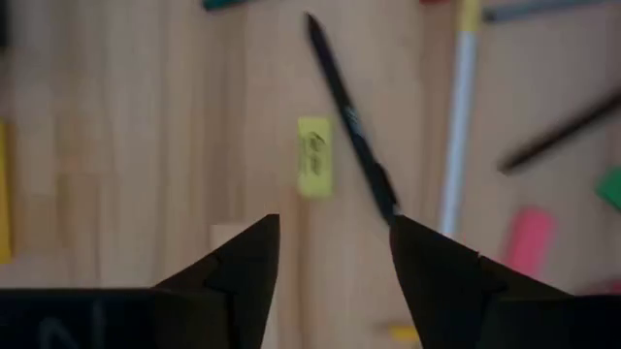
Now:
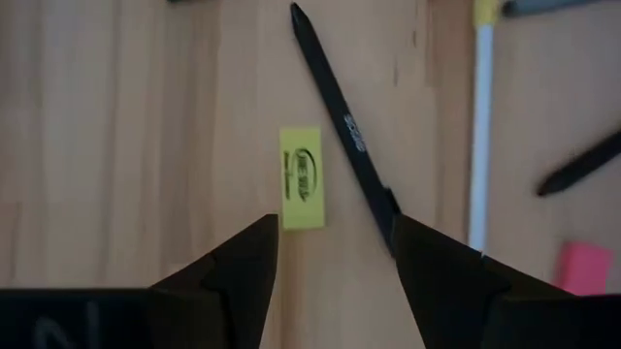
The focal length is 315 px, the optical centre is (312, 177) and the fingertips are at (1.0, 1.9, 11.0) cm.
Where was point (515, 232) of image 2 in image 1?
[481, 202]
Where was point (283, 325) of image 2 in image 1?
[298, 274]
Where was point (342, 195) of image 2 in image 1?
[346, 170]
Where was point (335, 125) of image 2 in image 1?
[341, 114]
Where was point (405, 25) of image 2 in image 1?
[401, 29]
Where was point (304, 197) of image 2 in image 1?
[317, 171]
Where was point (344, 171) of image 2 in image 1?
[348, 151]
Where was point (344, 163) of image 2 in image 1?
[348, 144]
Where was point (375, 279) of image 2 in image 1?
[370, 238]
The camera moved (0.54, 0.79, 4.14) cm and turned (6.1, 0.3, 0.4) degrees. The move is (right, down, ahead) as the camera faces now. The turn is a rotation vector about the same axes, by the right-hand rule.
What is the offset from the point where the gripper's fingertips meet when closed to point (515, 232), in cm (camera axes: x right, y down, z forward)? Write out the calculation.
Match in image 1: (481, 202)
Lens distortion: small
Without the rotation = (481, 202) rotated by (-6.1, -0.3, -0.4) degrees = (482, 235)
Shift in x = 482 - 515 = -33 px
Pixels from centre = 482 - 312 = 170 px
Depth = (focal length * move right - pixels from centre * move ahead) / shift = (315 * 0.54 - 170 * 4.14) / (-33) = (170.1 - 703.8) / (-33) = -533.7 / (-33) = 16.2 cm
Right of the camera ~ 10.6 cm
Down from the camera ~ 2.8 cm
From the fingertips = (right, down, depth) - fingertips = (10.6, 2.8, 16.2) - (1.0, 1.9, 11.0) = (9.6, 0.9, 5.2) cm
Would the fingertips close on that exact spot? no
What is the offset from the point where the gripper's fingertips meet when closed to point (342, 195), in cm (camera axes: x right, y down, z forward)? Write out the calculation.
Match in image 1: (346, 170)
Lens distortion: small
Without the rotation = (346, 170) rotated by (-6.1, -0.3, -0.4) degrees = (345, 203)
Shift in y = 203 - 195 = 8 px, too small to triangulate
Depth ~ 15.7 cm
Right of the camera = (x - centre x) * depth / focal length = (342 - 312) * 15.7 / 315 = 1.5 cm
Down from the camera = (y - centre y) * depth / focal length = (195 - 177) * 15.7 / 315 = 0.9 cm
From the fingertips = (right, down, depth) - fingertips = (1.5, 0.9, 15.7) - (1.0, 1.9, 11.0) = (0.5, -1.0, 4.7) cm
Would the fingertips close on that exact spot? no
